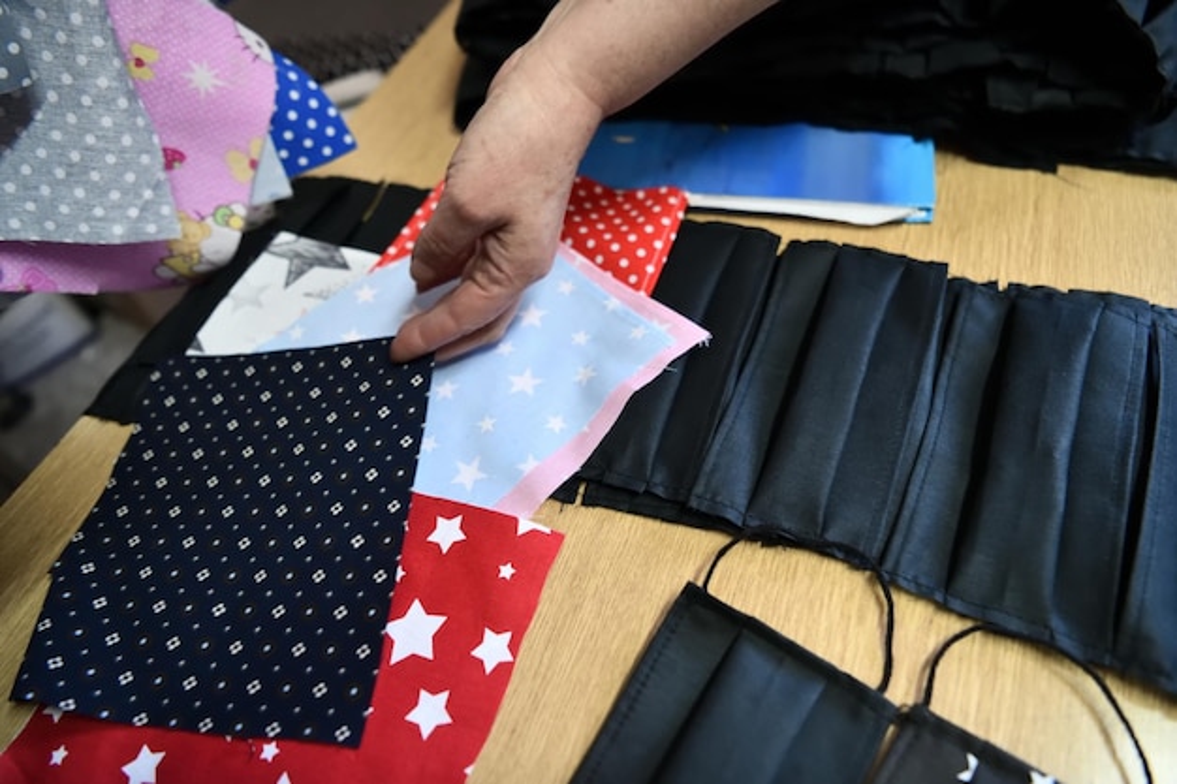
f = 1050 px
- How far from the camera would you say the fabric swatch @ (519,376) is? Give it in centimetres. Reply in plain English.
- The camera sees the fabric swatch @ (519,376) at a depth of 38.3 centimetres.
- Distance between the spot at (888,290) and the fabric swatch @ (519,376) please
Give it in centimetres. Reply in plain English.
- A straight line from the spot at (888,290) to the fabric swatch @ (519,376) would be 13.7 centimetres long.
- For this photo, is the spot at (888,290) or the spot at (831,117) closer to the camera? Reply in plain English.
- Of the spot at (831,117) and the spot at (888,290), the one nearer the lens is the spot at (888,290).
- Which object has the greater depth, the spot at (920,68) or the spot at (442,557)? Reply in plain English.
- For the spot at (920,68) versus the spot at (442,557), the deeper object is the spot at (920,68).
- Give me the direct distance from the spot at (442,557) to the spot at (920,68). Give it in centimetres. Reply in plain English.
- As the crow flies, the spot at (442,557) to the spot at (920,68) is 26.7 centimetres.
